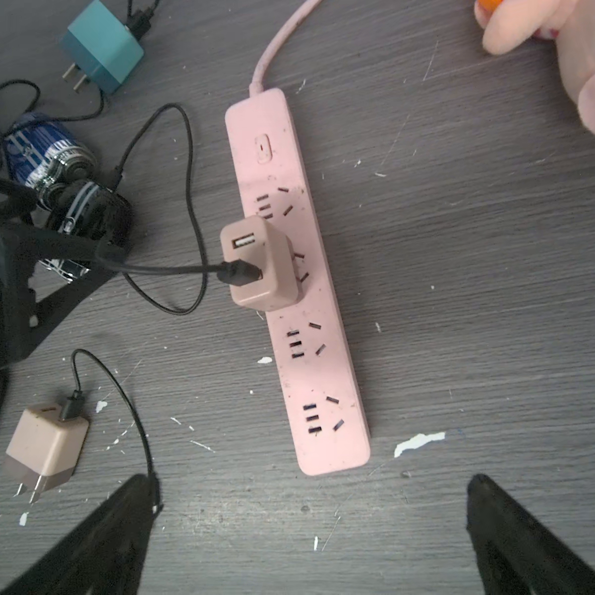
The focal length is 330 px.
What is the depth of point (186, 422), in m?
0.244
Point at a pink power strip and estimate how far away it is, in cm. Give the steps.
Position in the image: (312, 354)
Edge pixels: (254, 97), (338, 470)
Size in the image = √((338 - 254)² + (470 - 97)²) = 382 px
True size ≈ 22.9 cm
Distance from the camera = focal length · true size / size in the image = 330 · 22.9 / 382 = 19.8 cm
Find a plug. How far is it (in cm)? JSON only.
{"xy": [100, 42], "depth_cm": 25.3}
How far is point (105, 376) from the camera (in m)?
0.262
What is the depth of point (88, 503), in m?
0.254
